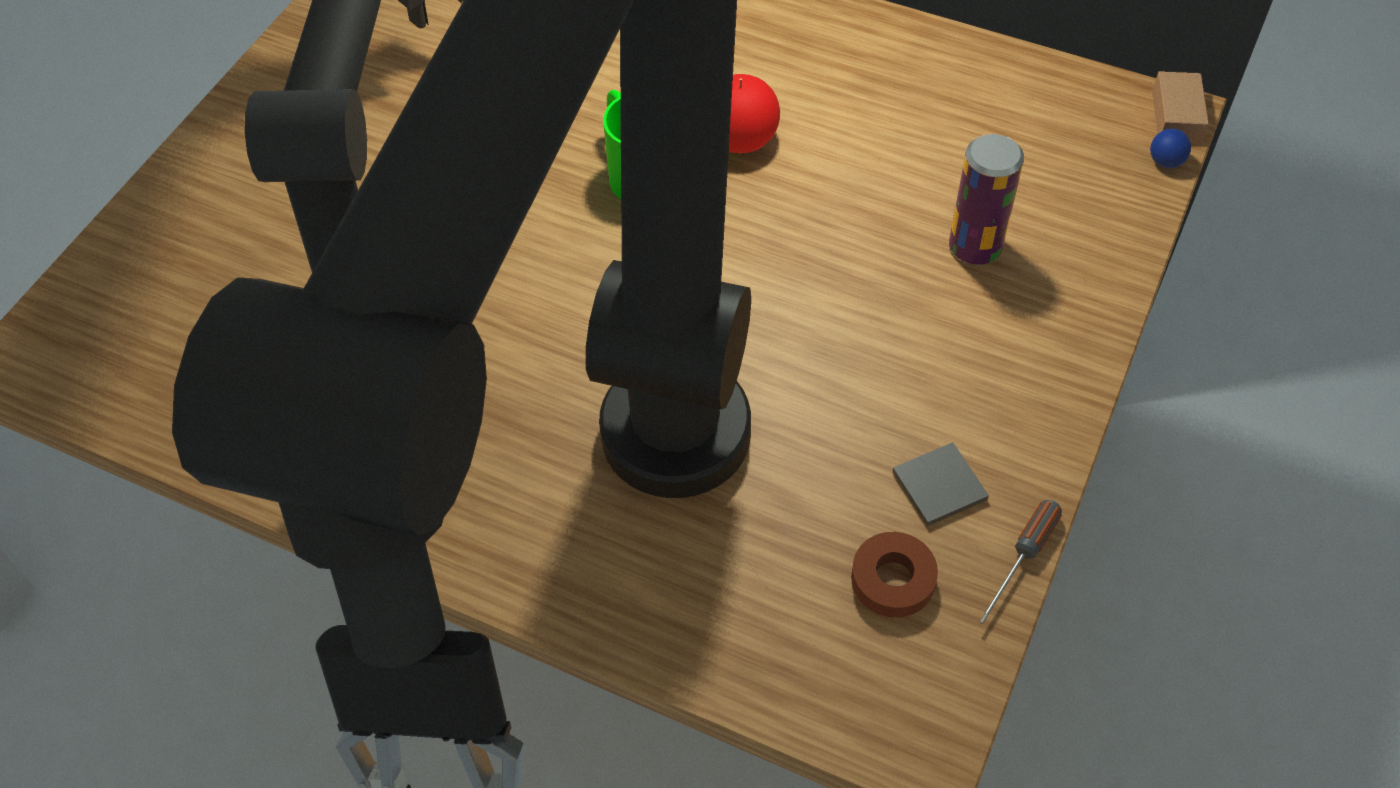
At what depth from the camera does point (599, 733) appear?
6.502 feet

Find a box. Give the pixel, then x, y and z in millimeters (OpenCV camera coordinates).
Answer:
(1181, 104), at (498, -299, 1482)

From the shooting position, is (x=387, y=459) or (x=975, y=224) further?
(x=975, y=224)

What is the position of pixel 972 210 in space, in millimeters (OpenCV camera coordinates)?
(255, -172, 1343)

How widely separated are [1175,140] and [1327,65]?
4.829 ft

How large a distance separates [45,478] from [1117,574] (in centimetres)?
164.0

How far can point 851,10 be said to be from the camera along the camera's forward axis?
161.7 cm

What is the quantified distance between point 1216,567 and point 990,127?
92.0cm

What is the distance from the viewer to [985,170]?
1298 mm

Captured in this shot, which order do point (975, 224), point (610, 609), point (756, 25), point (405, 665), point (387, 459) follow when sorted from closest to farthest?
1. point (387, 459)
2. point (405, 665)
3. point (610, 609)
4. point (975, 224)
5. point (756, 25)

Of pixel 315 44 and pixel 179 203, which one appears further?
pixel 179 203

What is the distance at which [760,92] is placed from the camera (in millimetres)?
1446

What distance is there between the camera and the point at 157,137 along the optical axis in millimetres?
2641

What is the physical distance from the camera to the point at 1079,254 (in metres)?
1.412

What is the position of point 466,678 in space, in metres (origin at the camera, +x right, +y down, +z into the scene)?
(-0.123, 0.150, 0.756)

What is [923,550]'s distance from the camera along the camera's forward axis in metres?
1.210

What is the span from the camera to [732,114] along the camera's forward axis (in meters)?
1.438

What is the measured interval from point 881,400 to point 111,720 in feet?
4.220
